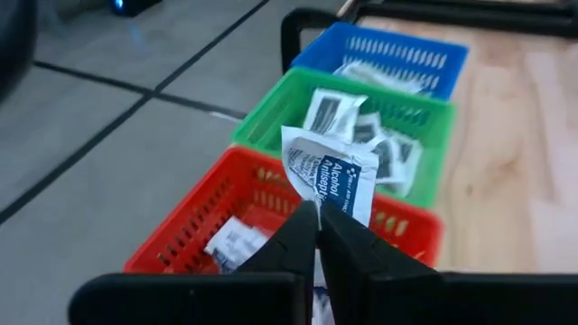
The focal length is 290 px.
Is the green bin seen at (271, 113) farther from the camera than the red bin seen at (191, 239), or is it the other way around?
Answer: I'd go with the green bin.
